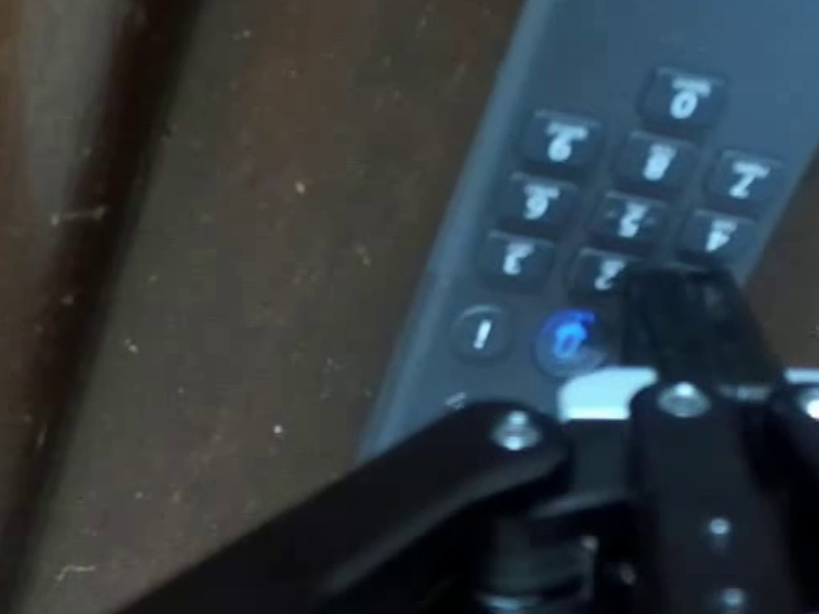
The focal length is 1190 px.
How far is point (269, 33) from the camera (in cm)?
18.8
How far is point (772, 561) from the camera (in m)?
0.094
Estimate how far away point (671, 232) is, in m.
0.166
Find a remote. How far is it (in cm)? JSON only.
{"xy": [707, 8], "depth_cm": 14.8}
